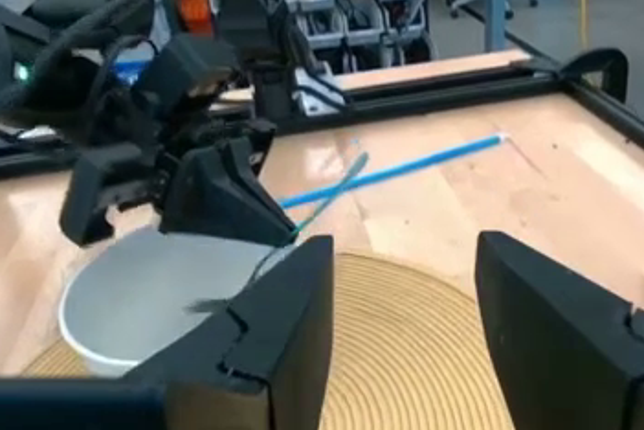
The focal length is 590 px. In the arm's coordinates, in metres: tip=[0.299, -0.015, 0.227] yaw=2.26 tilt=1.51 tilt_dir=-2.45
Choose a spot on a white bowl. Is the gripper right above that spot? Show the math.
White bowl: pixel (125, 315)
Going straight down, the gripper lands: below the picture
Gap right in the picture ≈ -0.189 m
Gap up in the picture ≈ 0.236 m
Picture right, in the arm's axes = (cos(yaw), sin(yaw)) = (cos(2.26), sin(2.26)) = (-0.636, 0.772)
Picture up, in the arm's axes = (-sin(yaw), cos(yaw)) = (-0.772, -0.636)
Move = gap right · picture right + gap up · picture up = -0.189 · (-0.636, 0.772) + 0.236 · (-0.772, -0.636) = (-0.062, -0.296) m
Target = tip + move = (0.299, -0.015) + (-0.062, -0.296) = (0.237, -0.311) m
Length of the move = √((-0.062)² + (-0.296)²) = 0.302 m
Lined up (within 0.02 m)? 0.302 ≥ 0.02, so no
